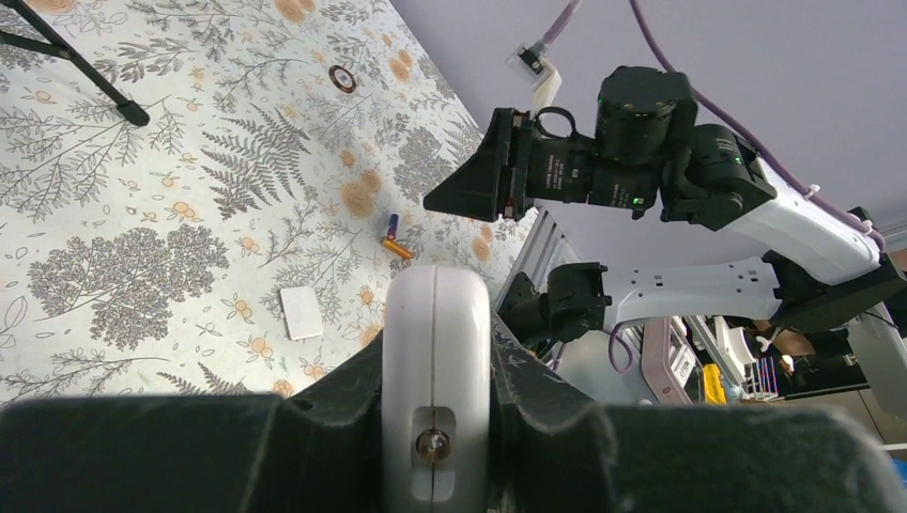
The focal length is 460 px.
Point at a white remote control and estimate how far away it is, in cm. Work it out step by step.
Pixel: (435, 357)
Opposite edges: (382, 389), (490, 389)
Size in the image = 490 - 382 = 108 px
True size ≈ 1.7 cm
Distance from the camera = focal length · true size / size in the image = 460 · 1.7 / 108 = 7.2 cm
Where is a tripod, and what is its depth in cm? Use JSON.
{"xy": [58, 48], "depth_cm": 32.3}
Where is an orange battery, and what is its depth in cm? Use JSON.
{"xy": [401, 251], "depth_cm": 55.2}
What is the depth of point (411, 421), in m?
0.073
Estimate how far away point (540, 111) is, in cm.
41.6
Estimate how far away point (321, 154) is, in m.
0.524
